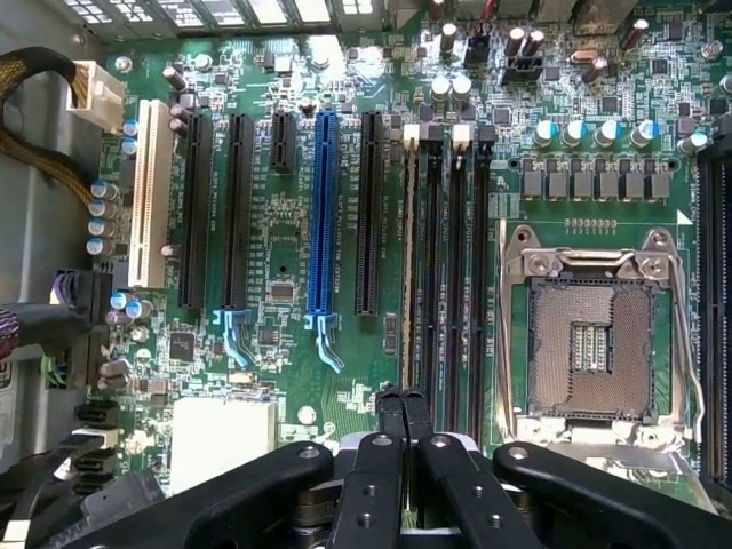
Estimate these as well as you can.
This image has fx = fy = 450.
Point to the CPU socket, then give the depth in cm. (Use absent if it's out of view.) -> 595,344, 18.9 cm
